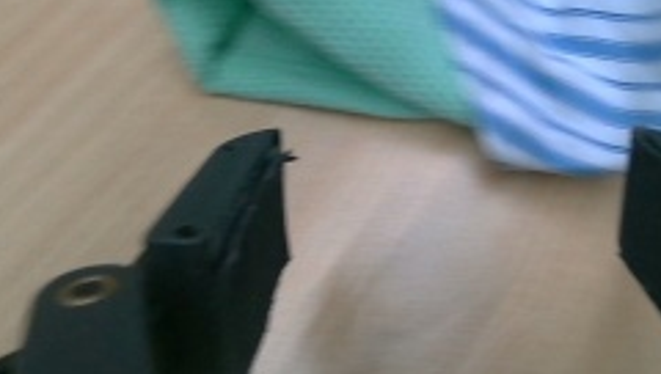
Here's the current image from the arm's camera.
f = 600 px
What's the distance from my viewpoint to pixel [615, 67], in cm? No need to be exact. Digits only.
15

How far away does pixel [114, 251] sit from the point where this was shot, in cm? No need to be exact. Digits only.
15

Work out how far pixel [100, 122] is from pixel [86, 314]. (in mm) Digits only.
111

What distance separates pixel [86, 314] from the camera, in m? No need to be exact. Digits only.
0.07

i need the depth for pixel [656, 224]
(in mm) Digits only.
87

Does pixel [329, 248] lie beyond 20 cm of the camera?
nope

